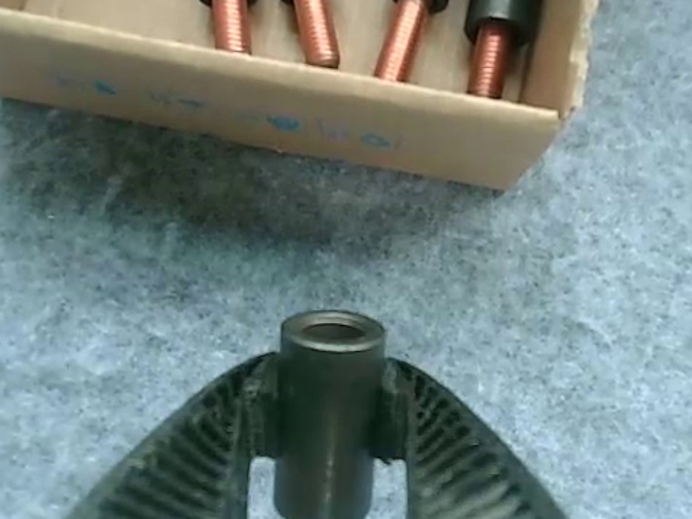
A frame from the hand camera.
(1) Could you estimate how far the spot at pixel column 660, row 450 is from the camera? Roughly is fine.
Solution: 17 centimetres.
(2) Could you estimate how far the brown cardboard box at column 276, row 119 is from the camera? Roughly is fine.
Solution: 16 centimetres.
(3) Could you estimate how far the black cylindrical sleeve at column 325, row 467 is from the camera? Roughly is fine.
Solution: 12 centimetres.
